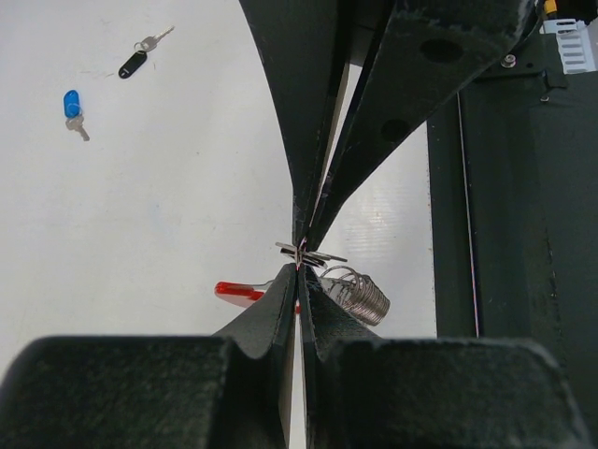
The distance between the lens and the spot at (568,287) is thirty-one centimetres.
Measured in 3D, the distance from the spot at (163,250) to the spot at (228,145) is fourteen centimetres.
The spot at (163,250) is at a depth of forty centimetres.
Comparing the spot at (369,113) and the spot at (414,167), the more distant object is the spot at (414,167).
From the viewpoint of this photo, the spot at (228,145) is forty-three centimetres away.
